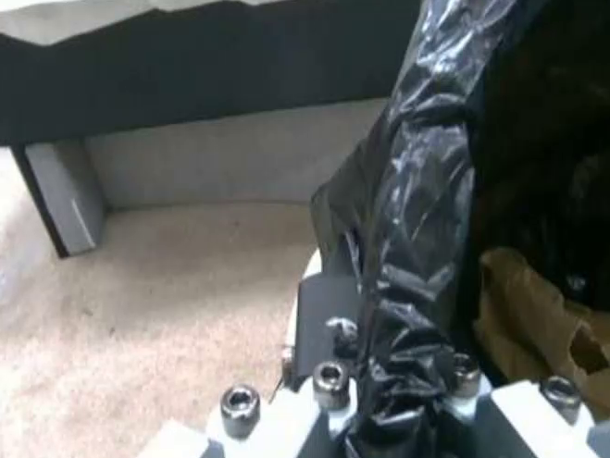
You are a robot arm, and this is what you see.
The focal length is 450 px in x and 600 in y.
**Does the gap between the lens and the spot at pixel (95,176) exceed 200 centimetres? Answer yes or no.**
no

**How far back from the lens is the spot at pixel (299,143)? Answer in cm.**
73.9 centimetres

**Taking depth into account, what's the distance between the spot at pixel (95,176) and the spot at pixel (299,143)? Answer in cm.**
37.1 centimetres

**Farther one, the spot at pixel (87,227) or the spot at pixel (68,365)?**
the spot at pixel (87,227)

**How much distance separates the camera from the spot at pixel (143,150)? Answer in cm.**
77.7 centimetres

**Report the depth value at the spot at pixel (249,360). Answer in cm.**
56.9 centimetres

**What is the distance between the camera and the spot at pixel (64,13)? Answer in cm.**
51.9 centimetres

